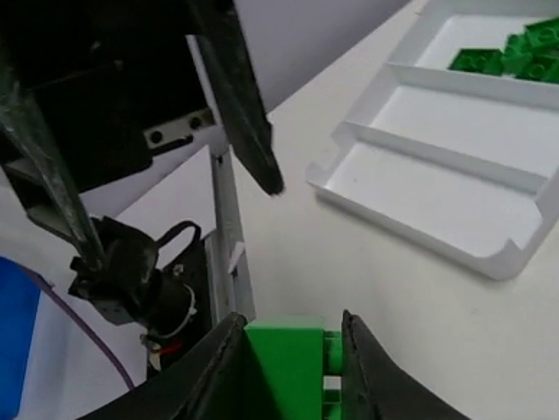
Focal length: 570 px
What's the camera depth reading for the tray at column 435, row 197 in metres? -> 0.511 metres
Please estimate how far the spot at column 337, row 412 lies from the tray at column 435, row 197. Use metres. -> 0.407 metres
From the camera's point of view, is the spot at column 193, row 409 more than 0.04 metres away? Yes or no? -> Yes
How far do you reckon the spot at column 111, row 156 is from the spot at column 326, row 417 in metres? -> 0.175 metres
